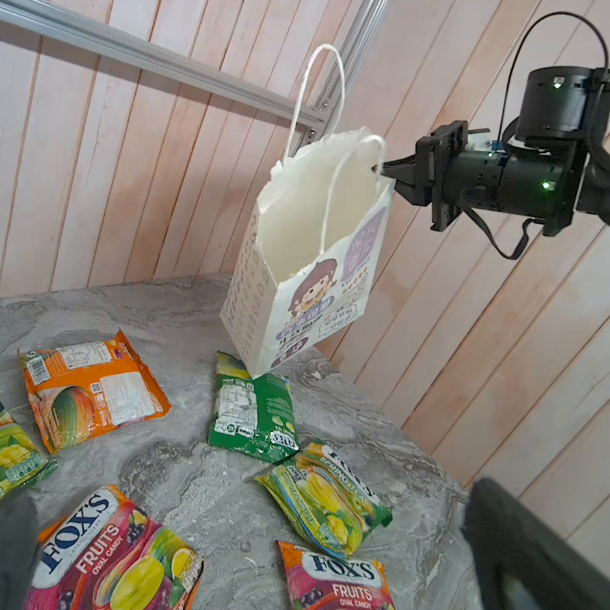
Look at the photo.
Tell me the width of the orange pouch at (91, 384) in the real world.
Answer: about 5.5 inches
